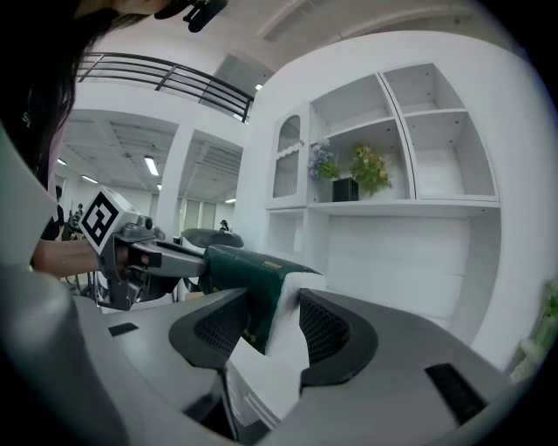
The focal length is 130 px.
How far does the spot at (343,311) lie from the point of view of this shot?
About 2.6 inches.
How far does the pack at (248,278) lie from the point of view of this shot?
About 4.4 inches.
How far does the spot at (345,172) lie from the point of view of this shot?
About 26.4 inches.
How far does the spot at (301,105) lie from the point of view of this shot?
About 25.1 inches.
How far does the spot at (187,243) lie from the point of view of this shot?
About 36.0 inches.
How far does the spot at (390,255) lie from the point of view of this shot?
About 19.0 inches.
